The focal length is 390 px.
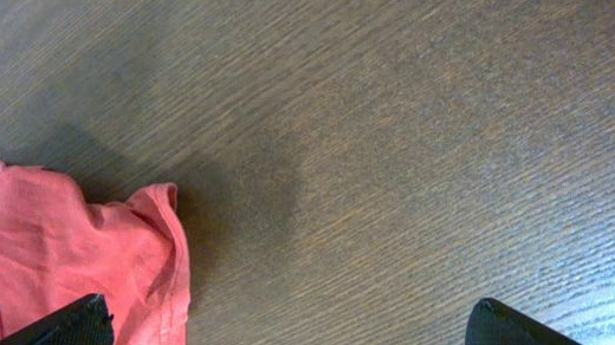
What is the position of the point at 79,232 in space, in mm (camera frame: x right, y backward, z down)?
(-124, -201, 32)

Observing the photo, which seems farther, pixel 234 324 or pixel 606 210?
pixel 234 324

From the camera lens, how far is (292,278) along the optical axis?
197 millimetres

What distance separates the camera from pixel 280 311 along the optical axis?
197 mm

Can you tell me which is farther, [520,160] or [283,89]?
[283,89]

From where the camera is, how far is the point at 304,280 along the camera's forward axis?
195mm

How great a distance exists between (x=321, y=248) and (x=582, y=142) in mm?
127

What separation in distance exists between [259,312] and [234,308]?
1.4 centimetres

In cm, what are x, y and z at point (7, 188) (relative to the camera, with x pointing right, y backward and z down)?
(-16.9, -20.6, 0.9)

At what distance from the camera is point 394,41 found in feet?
0.64

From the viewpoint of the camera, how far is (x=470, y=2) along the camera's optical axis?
188 millimetres

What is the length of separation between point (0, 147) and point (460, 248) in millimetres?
289

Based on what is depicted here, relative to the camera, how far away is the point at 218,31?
0.707ft

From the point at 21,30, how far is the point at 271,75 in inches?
7.20

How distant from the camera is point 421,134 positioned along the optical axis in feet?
0.62

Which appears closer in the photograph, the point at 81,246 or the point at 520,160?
the point at 520,160

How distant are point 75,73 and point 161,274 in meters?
0.14

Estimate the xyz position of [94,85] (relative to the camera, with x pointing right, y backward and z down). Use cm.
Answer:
(-13.3, -23.2, -5.4)

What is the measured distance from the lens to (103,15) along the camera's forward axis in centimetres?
23.4

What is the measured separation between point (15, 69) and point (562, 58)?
1.045ft

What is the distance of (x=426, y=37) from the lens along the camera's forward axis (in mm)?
191
